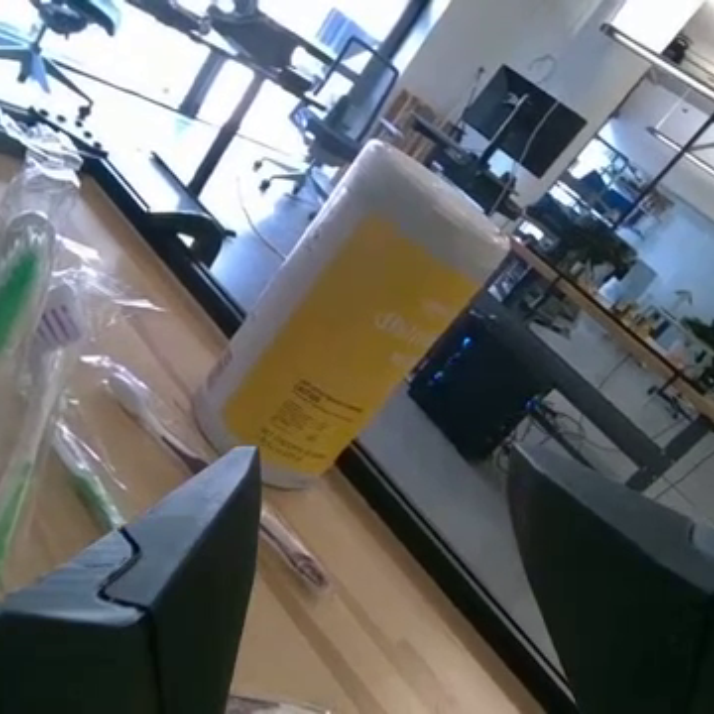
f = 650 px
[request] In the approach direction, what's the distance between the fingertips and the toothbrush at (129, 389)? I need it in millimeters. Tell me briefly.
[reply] 277 millimeters or so.
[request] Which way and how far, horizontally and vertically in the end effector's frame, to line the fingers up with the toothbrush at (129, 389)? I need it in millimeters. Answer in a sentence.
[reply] It's 140 millimeters left and 107 millimeters down in the gripper's frame.
